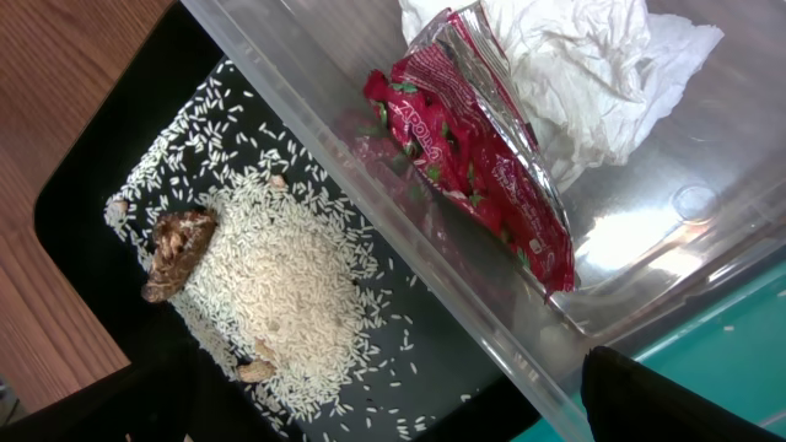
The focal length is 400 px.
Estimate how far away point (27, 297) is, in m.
0.310
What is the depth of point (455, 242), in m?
0.181
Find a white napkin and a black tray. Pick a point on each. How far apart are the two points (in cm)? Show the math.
White napkin: pixel (607, 57), depth ≈ 16.1 cm
Black tray: pixel (178, 55), depth ≈ 22.5 cm
Difference in the image plane ≈ 21.1 cm
Depth difference = 22.5 - 16.1 = 6.4 cm
Straight-line distance = √(difference in the image plane² + depth difference²) = √(21.1² + 6.4²) = 22.0 cm
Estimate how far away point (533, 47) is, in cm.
16.8
